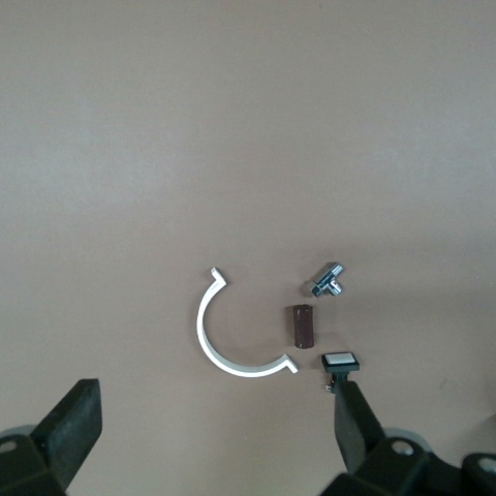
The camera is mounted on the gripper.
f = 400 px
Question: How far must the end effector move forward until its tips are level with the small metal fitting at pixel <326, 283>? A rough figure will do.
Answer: 43 cm

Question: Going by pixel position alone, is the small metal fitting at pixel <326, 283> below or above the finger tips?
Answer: Above

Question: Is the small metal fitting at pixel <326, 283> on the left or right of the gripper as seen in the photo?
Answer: Right

